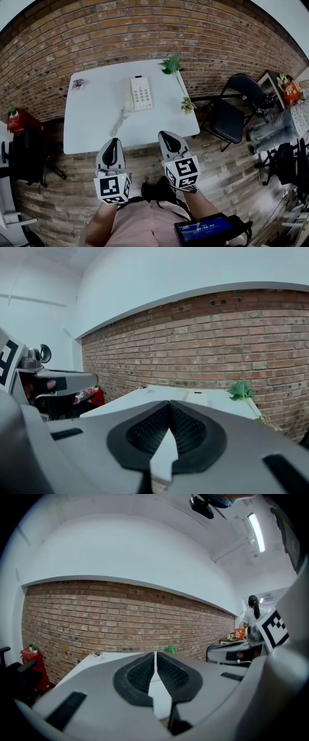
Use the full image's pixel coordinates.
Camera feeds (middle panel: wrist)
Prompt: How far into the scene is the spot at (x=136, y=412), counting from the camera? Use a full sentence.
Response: The z-distance from the camera to the spot at (x=136, y=412) is 9.1 centimetres.

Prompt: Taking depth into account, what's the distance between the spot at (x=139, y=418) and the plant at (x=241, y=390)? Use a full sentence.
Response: Going straight from the spot at (x=139, y=418) to the plant at (x=241, y=390) covers 54.4 centimetres.

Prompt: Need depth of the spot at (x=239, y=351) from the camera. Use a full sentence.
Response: Relative to the camera, the spot at (x=239, y=351) sits at a depth of 47.7 centimetres.

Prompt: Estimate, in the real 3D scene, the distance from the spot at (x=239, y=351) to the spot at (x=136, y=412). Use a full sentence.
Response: As the crow flies, the spot at (x=239, y=351) to the spot at (x=136, y=412) is 68.9 centimetres.

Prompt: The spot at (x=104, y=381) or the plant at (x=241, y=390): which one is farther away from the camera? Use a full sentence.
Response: Checking the spot at (x=104, y=381) against the plant at (x=241, y=390), the farther from the camera turns out to be the spot at (x=104, y=381).

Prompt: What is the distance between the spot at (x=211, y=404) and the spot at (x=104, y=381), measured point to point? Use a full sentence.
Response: The distance from the spot at (x=211, y=404) to the spot at (x=104, y=381) is 135.8 centimetres.

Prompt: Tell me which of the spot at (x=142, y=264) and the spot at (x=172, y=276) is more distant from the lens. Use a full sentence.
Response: Out of the spot at (x=142, y=264) and the spot at (x=172, y=276), the one further from the camera is the spot at (x=142, y=264).

